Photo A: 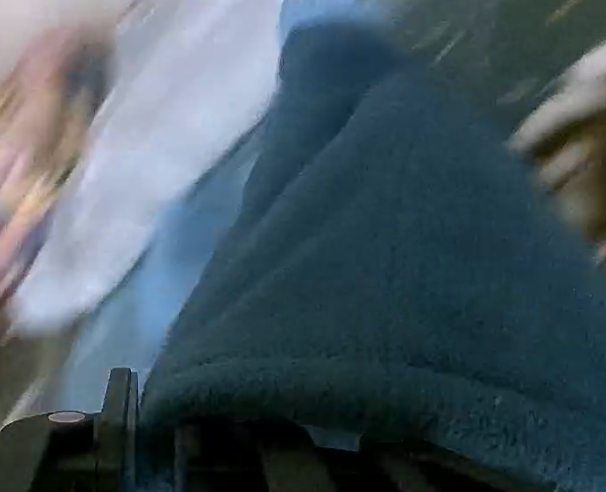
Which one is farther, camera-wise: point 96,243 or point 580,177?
point 96,243
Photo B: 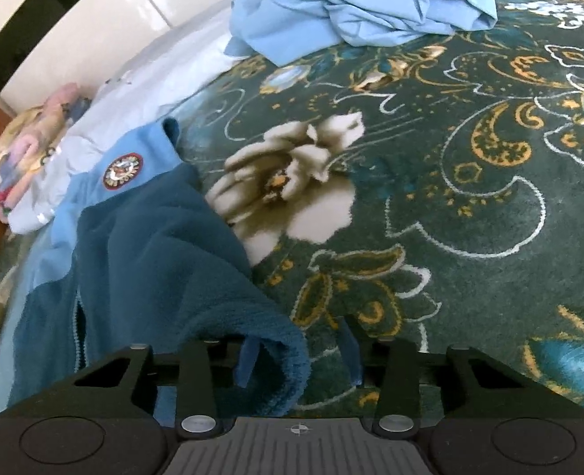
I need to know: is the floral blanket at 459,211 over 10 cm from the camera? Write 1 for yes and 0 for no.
1
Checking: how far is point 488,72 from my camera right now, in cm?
21.2 cm
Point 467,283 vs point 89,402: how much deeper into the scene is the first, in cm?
8.7 cm
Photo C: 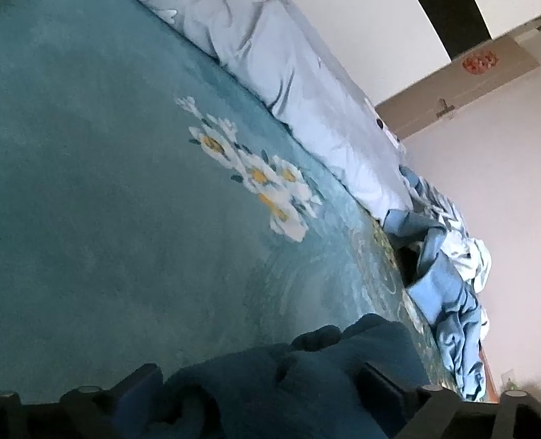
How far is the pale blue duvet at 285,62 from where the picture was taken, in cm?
50.1 cm
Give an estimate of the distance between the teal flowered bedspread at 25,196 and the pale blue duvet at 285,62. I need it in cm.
41.6 cm
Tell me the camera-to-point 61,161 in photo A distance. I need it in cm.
122.6 cm
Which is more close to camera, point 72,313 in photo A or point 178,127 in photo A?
point 178,127 in photo A
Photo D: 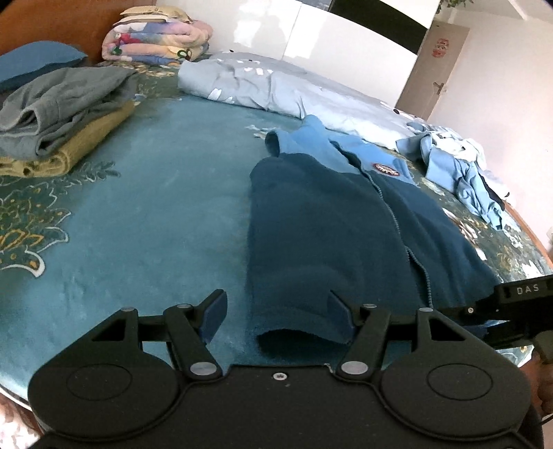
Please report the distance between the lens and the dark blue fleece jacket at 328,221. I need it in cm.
26.9 cm
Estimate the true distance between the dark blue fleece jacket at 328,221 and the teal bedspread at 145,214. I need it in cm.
19.3 cm
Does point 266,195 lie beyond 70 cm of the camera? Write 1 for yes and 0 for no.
0
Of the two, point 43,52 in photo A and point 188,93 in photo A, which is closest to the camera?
point 188,93 in photo A
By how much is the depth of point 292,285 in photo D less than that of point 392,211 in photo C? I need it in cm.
51.0 cm
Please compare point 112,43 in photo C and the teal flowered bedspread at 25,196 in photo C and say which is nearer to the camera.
the teal flowered bedspread at 25,196 in photo C
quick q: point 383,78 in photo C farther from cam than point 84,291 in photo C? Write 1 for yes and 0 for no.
1
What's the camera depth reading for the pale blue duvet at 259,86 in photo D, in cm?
60.3 cm
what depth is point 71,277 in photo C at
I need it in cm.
16.3 cm
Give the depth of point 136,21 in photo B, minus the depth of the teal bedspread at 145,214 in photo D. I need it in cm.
112.5 cm
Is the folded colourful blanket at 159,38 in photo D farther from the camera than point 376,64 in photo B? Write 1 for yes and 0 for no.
1
